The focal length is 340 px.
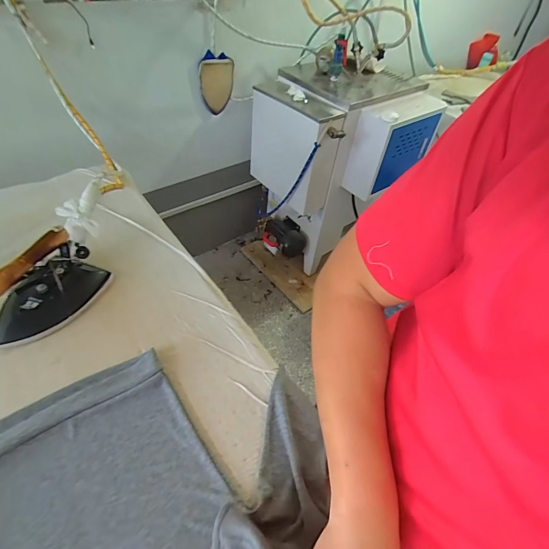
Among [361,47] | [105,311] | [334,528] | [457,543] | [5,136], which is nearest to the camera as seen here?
[457,543]

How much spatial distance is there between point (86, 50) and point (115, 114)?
19.9cm

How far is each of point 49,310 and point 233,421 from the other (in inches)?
14.52

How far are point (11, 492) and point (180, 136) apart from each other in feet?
3.632

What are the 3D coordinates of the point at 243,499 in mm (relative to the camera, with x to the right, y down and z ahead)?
(-39, 287, 436)

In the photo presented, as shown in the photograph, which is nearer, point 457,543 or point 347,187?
point 457,543

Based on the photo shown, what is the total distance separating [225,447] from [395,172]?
44.12 inches

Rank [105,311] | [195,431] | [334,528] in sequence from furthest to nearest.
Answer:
1. [105,311]
2. [195,431]
3. [334,528]

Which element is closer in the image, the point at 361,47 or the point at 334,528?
the point at 334,528

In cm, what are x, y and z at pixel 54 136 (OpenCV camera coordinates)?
(-62.7, -39.3, 97.1)

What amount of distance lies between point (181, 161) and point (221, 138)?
179mm

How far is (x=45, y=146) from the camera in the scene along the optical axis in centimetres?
101.0

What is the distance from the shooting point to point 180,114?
1.139 metres

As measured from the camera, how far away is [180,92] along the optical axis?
3.468 feet

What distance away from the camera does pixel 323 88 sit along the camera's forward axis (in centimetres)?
108.5

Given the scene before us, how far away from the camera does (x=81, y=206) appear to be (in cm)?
62.5

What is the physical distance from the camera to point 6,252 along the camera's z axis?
701 mm

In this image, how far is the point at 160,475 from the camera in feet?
1.465

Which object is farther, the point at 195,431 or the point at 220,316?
the point at 220,316

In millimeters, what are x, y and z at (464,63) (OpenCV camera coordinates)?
(1160, -1289, 2085)

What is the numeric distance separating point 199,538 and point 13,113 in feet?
3.637

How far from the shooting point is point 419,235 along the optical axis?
0.283 meters

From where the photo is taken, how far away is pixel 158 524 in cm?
41.3
